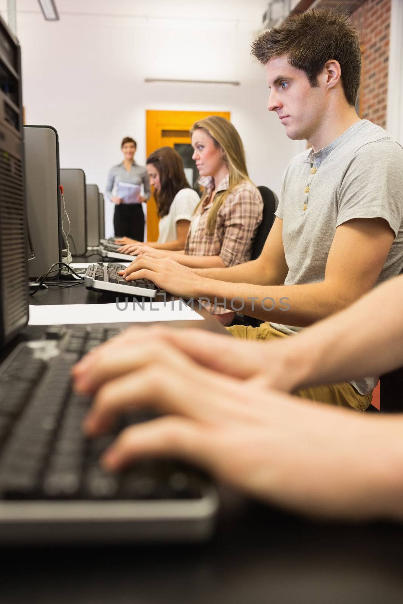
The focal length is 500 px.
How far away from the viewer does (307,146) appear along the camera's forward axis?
5980mm

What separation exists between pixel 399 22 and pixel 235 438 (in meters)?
4.70

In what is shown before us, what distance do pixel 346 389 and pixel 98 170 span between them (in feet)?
17.7

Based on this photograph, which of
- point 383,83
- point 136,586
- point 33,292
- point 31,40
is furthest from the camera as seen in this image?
point 31,40

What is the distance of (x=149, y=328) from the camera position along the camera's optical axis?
0.43 metres

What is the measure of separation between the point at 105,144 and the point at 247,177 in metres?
4.18

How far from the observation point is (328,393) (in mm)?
983

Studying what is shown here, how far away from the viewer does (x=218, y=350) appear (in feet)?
1.26

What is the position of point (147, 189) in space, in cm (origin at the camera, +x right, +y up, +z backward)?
(-61, 126, -558)

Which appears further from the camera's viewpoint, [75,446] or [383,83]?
[383,83]

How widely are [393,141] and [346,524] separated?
0.97 meters

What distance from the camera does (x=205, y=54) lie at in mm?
5855

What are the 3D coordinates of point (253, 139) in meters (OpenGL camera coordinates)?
(0.63, 1.97, -6.03)

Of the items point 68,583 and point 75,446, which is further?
point 75,446

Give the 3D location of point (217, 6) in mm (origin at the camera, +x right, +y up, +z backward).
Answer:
(168, 3127, -5246)

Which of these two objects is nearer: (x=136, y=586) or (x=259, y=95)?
(x=136, y=586)

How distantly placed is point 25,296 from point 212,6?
18.1 feet

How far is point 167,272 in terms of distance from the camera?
3.45ft

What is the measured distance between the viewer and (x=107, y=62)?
573 cm

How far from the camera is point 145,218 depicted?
590cm

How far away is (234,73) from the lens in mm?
5914

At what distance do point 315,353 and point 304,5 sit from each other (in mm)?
4905

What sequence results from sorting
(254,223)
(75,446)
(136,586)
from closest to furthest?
(136,586)
(75,446)
(254,223)
